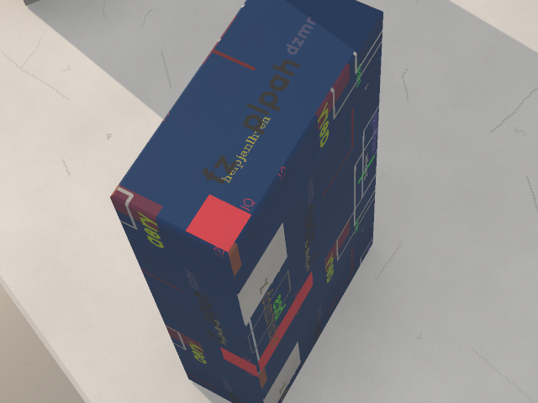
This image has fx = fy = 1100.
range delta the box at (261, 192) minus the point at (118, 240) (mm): -181
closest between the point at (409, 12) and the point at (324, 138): point at (324, 138)
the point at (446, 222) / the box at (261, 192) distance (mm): 192
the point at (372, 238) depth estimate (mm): 462
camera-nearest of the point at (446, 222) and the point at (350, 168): point at (350, 168)
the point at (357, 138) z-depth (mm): 361
